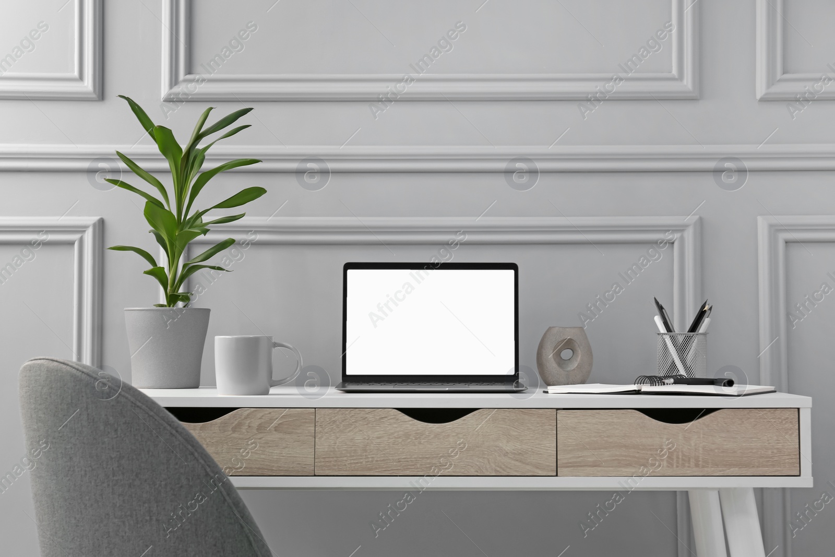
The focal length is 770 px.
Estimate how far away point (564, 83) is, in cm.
149.2
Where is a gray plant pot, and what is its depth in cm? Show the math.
Pixel: (166, 346)
Endpoints: (159, 388), (172, 307)
Size in pixels = sqrt((172 - 159)^2 + (388 - 307)^2) = 82 px
Real size: about 13.6 cm
Depth = focal length * real size / size in pixels = 770 * 13.6 / 82 = 127.7 cm
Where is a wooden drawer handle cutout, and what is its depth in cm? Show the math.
Pixel: (676, 414)
Endpoints: (635, 409), (718, 409)
Size in pixels = 718 - 635 = 83 px
Real size: about 12.5 cm
Depth = focal length * real size / size in pixels = 770 * 12.5 / 83 = 116.0 cm
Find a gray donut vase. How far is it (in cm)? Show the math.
Pixel: (556, 360)
Endpoints: (562, 384), (566, 327)
Size in pixels = sqrt((566 - 562)^2 + (384 - 327)^2) = 57 px
Real size: about 10.0 cm
Depth = focal length * real size / size in pixels = 770 * 10.0 / 57 = 135.1 cm
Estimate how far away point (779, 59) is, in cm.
148.6
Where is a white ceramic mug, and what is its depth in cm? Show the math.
Pixel: (248, 364)
Endpoints: (215, 366), (300, 363)
Size in pixels = sqrt((300 - 215)^2 + (366 - 363)^2) = 85 px
Real size: about 13.3 cm
Depth = focal length * real size / size in pixels = 770 * 13.3 / 85 = 120.5 cm
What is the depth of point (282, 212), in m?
1.49
